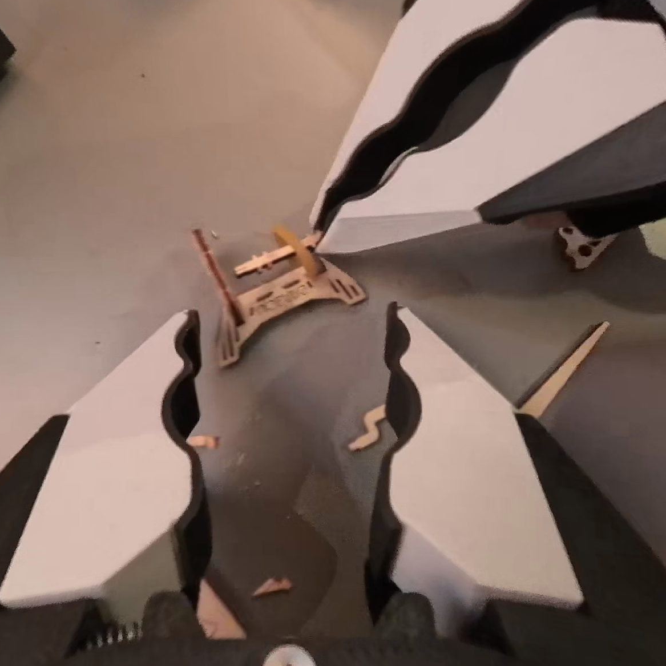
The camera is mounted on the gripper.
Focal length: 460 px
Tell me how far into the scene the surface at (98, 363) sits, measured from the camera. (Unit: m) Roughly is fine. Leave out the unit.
0.15
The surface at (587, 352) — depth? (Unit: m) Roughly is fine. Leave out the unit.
0.17
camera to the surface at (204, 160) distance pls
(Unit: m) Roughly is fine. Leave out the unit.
0.18
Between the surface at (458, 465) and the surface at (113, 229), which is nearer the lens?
surface at (458, 465)
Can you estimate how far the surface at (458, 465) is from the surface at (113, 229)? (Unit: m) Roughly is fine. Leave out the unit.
0.15
